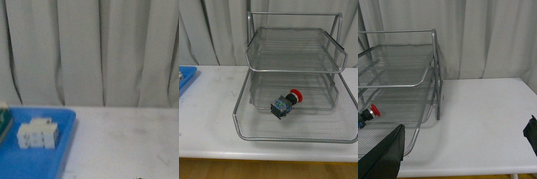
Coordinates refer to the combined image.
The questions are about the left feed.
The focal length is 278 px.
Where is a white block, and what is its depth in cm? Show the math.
Position in the image: (37, 134)
Edges: (17, 133), (57, 133)
Size in the image = 57 − 17 = 40 px
True size ≈ 8.2 cm
Depth = focal length × true size ÷ size in the image = 278 × 8.2 ÷ 40 = 57.0 cm
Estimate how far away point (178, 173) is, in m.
0.52
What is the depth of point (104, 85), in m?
0.73
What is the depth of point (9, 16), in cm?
62.6
